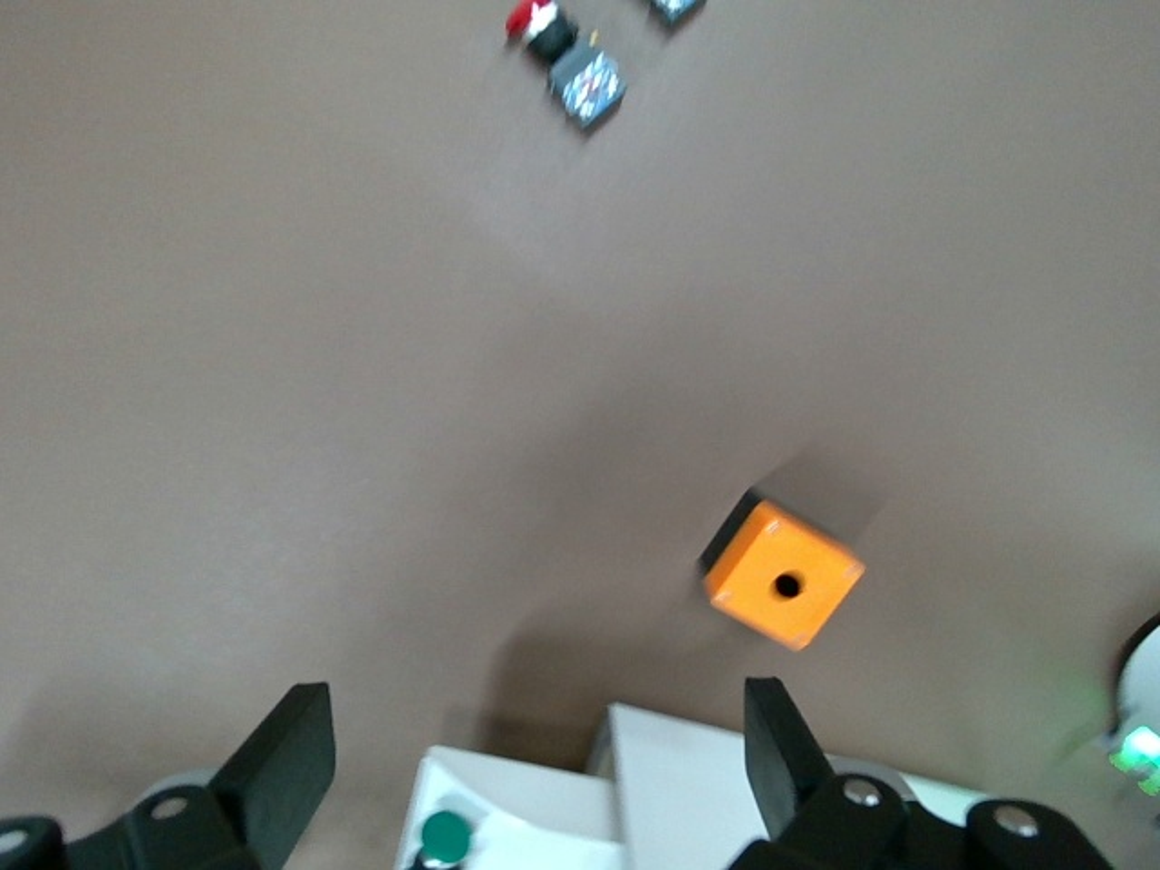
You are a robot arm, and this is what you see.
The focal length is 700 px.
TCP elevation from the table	0.350 m.
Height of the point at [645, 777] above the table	0.086 m.
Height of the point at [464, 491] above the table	0.000 m.
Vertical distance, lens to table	0.491 m.
